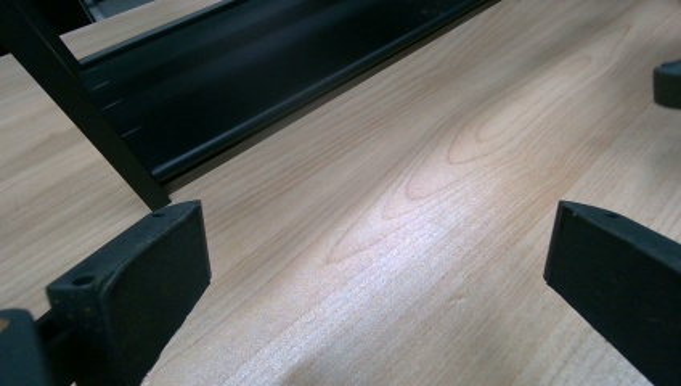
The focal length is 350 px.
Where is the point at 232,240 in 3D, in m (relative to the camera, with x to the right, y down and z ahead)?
(-0.043, 0.019, 0.139)

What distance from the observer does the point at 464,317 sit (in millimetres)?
104

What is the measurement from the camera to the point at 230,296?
12.2cm

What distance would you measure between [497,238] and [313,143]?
0.095 metres

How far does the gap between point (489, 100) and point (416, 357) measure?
0.133m

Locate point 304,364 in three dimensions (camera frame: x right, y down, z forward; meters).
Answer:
(-0.011, 0.050, 0.102)

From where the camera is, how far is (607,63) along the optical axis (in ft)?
0.599

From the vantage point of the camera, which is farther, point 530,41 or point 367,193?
point 530,41

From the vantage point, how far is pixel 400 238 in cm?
12.8

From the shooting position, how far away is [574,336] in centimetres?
9.6

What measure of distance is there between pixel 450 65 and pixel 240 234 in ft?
0.507

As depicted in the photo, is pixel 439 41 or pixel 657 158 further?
pixel 439 41

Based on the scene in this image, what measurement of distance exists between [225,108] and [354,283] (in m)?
0.128

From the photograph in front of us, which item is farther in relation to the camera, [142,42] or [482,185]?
[142,42]

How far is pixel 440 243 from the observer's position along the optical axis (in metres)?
0.123

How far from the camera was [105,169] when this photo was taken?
187 millimetres

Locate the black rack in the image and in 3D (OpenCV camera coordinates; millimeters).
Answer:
(241, 73), at (-63, -76, 220)

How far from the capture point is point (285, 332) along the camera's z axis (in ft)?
0.361
